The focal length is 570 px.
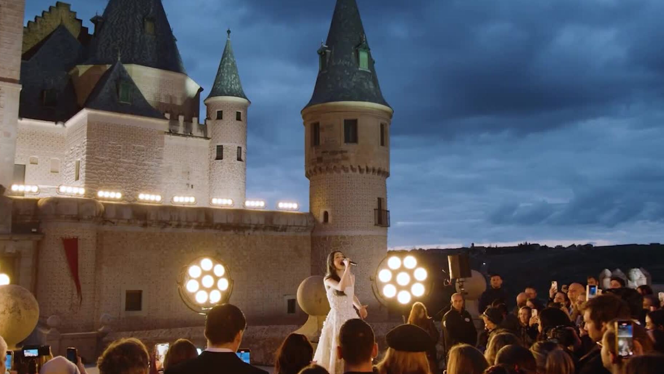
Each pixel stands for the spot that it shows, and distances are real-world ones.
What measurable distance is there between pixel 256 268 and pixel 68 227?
789cm

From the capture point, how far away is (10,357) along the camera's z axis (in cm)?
496

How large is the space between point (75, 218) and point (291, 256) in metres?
9.41

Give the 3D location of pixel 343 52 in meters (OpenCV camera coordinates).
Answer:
(0.53, -6.19, 26.21)

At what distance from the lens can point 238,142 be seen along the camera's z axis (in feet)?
110

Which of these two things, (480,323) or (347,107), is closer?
(480,323)

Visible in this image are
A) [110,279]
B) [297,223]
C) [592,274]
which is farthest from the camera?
[592,274]

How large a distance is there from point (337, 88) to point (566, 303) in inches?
669

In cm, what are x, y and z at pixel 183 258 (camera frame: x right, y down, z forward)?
(-559, 268, 2145)

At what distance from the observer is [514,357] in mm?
4028

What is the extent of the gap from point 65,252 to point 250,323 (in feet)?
26.1

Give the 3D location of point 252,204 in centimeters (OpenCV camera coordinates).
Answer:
(-338, 75, 2428)

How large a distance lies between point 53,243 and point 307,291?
9.73m

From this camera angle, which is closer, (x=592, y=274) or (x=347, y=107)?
(x=347, y=107)

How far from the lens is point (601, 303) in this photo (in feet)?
16.4

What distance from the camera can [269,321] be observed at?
23.5 meters

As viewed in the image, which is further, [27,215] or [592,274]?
[592,274]

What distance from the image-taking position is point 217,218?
73.7 ft

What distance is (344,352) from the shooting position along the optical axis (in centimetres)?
380

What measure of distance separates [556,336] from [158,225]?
17701 millimetres

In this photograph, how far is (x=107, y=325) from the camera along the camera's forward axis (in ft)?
55.5

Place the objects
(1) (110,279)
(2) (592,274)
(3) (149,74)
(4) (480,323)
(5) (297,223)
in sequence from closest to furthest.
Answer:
(4) (480,323), (1) (110,279), (5) (297,223), (3) (149,74), (2) (592,274)

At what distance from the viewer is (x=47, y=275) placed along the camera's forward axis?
17.5 m
